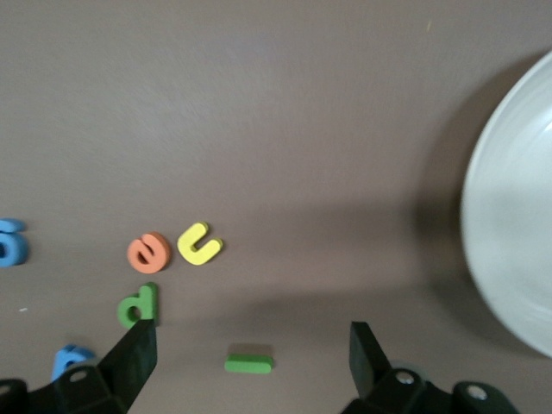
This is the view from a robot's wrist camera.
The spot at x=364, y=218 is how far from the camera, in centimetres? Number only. 21.5
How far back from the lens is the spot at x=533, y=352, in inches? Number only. 8.7
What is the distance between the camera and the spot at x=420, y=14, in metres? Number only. 0.197
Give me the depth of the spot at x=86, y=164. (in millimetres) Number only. 222
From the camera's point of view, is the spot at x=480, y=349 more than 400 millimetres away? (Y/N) N
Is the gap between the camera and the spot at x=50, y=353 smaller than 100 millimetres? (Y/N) N
